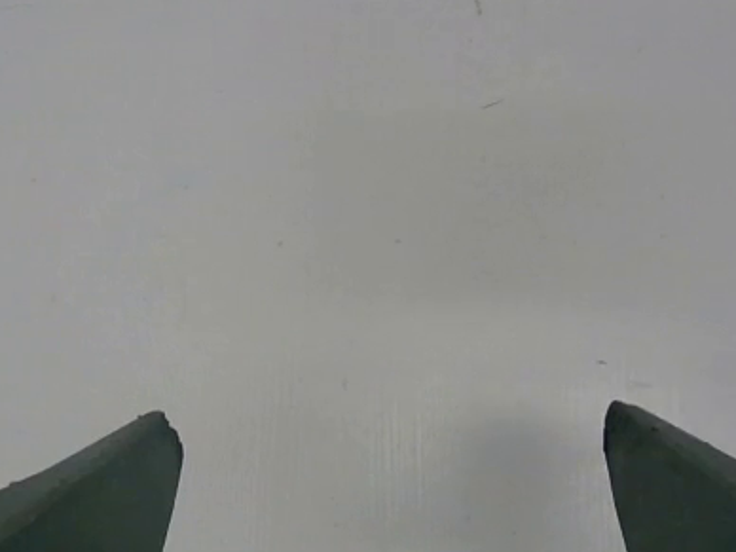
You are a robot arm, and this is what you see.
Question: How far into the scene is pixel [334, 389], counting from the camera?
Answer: 17.7 inches

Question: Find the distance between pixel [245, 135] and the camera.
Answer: 19.5 inches

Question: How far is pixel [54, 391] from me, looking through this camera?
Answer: 19.2 inches

